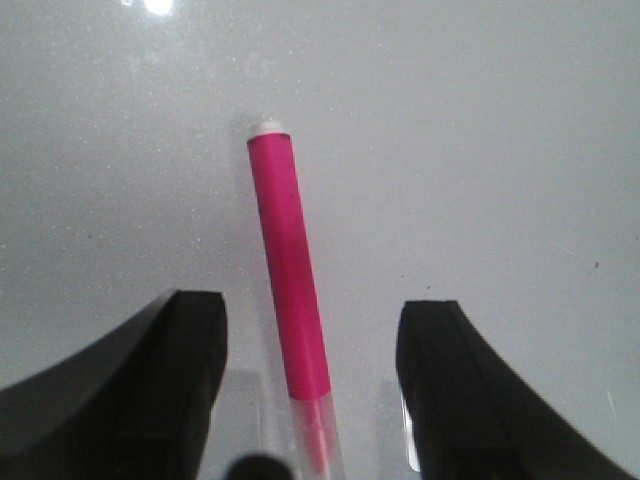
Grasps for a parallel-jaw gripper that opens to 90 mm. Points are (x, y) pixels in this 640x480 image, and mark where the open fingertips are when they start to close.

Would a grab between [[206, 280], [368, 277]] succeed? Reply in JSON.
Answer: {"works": true}

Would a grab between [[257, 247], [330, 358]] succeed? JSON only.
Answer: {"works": false, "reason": "too_narrow"}

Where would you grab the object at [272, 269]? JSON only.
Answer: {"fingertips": [[238, 293], [342, 274]]}

